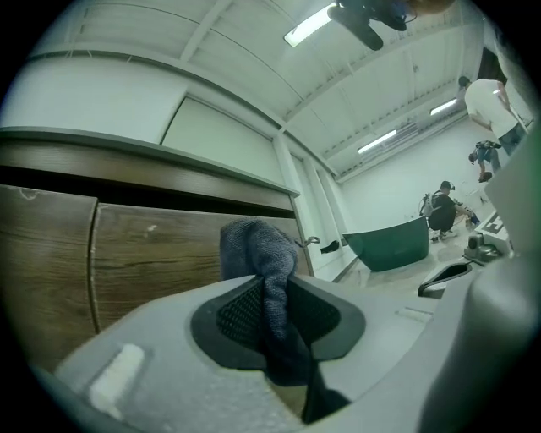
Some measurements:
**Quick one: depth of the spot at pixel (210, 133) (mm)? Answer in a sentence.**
The spot at pixel (210, 133) lies at roughly 1176 mm from the camera.

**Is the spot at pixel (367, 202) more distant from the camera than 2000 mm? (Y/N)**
Y

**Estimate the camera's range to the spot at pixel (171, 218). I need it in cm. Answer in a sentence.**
The estimated depth of the spot at pixel (171, 218) from the camera is 13.5 cm.

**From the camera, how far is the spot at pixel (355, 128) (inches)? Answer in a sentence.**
The spot at pixel (355, 128) is at a depth of 94.4 in.

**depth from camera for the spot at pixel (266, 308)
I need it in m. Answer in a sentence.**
From where the picture was taken, the spot at pixel (266, 308) is about 0.087 m away.

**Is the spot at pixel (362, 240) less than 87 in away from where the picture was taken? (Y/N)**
Y

